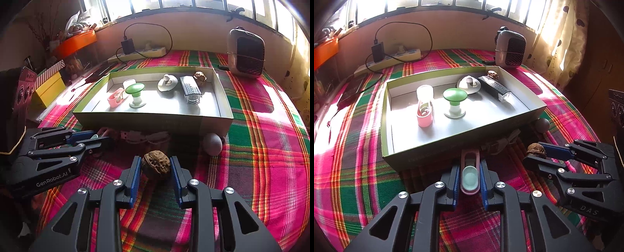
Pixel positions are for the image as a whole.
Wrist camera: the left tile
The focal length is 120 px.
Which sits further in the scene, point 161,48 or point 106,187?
point 161,48

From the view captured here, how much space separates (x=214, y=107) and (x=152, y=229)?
0.187 metres

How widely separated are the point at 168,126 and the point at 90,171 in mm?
120

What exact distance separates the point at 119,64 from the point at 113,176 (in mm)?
438

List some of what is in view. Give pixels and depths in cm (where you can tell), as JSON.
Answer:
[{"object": "walnut", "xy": [156, 165], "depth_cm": 10.6}, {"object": "grey ball", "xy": [212, 144], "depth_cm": 11.3}, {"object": "green knob", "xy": [135, 94], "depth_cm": 18.9}, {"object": "grater", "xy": [191, 92], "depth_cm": 17.0}, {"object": "white cable", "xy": [143, 135]}]

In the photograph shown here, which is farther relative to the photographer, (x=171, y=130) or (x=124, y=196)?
(x=171, y=130)

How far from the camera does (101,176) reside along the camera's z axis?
0.431 ft

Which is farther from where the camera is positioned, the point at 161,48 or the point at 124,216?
the point at 161,48

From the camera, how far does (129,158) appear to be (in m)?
0.143

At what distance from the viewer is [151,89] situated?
0.760ft

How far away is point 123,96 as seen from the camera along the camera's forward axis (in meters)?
0.217

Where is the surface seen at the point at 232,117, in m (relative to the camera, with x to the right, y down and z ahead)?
(0.087, -0.013, 0.112)

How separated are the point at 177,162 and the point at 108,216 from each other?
0.076m

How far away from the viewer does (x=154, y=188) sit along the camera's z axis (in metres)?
0.115

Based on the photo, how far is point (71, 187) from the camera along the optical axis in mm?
123

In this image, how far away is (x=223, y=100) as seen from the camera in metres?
0.147

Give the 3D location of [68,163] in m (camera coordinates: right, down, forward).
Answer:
(-0.074, 0.029, 0.081)

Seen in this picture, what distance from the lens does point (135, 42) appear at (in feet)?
1.519
